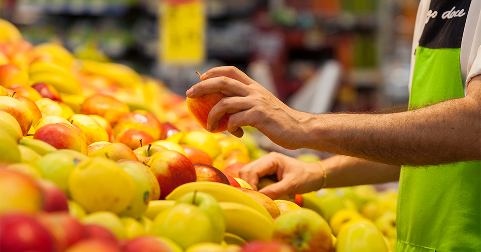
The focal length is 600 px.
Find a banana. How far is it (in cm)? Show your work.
Pixel: (219, 194)
Edges: (173, 189), (270, 215)
Size in the image = √((270 − 173)² + (215 − 189)²) = 100 px
Actual size ≈ 14.2 cm
Distance = focal length × actual size ÷ size in the image = 600 × 14.2 ÷ 100 = 85.2 cm
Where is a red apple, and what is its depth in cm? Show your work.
Pixel: (61, 137)
Edges: (36, 130), (86, 144)
Size in the image = √((86 − 36)² + (144 − 130)²) = 52 px
Actual size ≈ 7.8 cm
Distance = focal length × actual size ÷ size in the image = 600 × 7.8 ÷ 52 = 90.0 cm
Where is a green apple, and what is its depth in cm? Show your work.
Pixel: (101, 186)
Edges: (68, 176), (134, 195)
Size in the image = √((134 − 68)² + (195 − 176)²) = 69 px
Actual size ≈ 8.4 cm
Distance = focal length × actual size ÷ size in the image = 600 × 8.4 ÷ 69 = 73.0 cm
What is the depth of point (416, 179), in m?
1.163
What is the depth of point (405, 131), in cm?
93.7
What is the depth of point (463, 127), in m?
0.920
